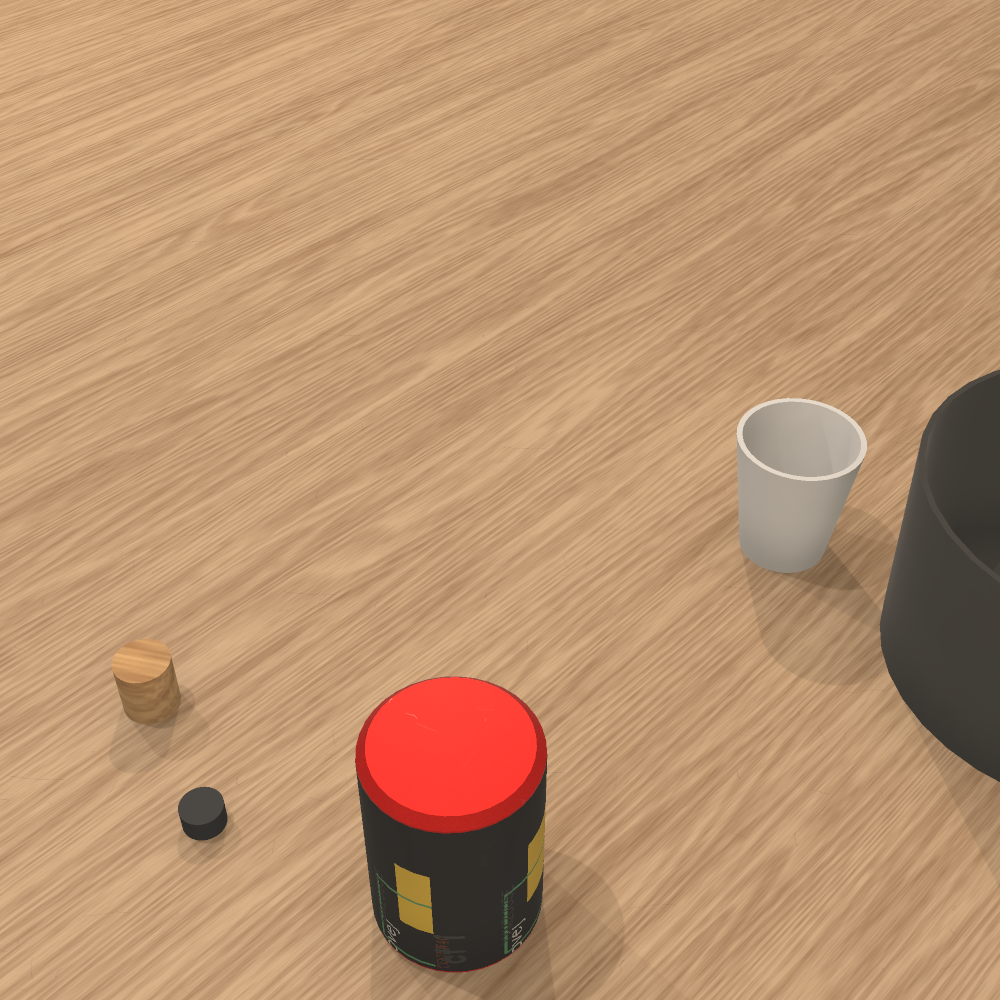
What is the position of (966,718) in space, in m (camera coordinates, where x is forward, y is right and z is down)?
(0.641, 0.217, 0.102)

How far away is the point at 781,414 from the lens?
74.1 centimetres

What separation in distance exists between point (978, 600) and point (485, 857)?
246mm

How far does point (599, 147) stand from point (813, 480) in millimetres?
498

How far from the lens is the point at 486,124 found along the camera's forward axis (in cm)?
112.9

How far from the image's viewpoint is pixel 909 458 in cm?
81.9

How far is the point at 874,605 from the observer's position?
28.78 inches

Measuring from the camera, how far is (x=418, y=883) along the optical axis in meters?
0.531

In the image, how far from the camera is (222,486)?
2.631 feet

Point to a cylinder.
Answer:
[146, 681]

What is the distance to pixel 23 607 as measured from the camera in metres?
0.731

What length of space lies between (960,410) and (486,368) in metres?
0.312

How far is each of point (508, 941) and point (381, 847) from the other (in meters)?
0.079

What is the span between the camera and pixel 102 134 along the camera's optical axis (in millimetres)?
1118

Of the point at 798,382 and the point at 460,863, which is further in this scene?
the point at 798,382

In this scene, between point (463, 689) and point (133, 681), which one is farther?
point (133, 681)

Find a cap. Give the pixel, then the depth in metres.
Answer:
(202, 813), 0.621 metres

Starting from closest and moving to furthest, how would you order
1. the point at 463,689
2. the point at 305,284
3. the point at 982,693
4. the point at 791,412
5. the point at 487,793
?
the point at 487,793 < the point at 463,689 < the point at 982,693 < the point at 791,412 < the point at 305,284

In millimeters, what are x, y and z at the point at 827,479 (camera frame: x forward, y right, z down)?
(691, 164, -10)
